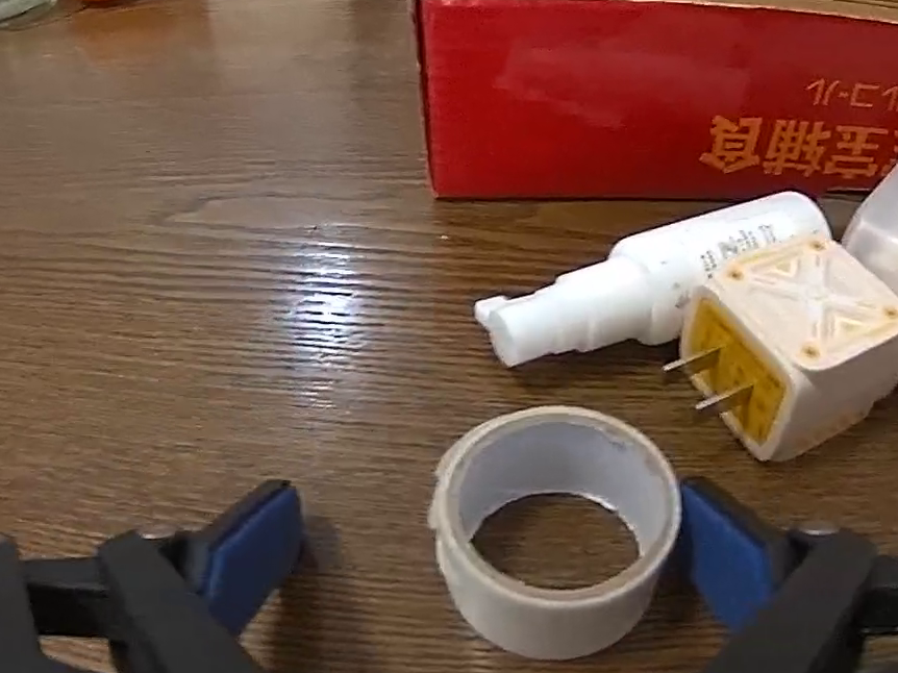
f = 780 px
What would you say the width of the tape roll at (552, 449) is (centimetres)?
roughly 4.3 centimetres
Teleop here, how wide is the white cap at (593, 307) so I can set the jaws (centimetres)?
roughly 1.8 centimetres
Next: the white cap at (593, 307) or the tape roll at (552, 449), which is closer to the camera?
the tape roll
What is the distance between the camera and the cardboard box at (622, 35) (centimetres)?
roughly 20.8 centimetres
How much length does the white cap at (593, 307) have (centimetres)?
roughly 4.0 centimetres
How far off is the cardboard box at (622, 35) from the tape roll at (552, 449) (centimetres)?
roughly 11.9 centimetres
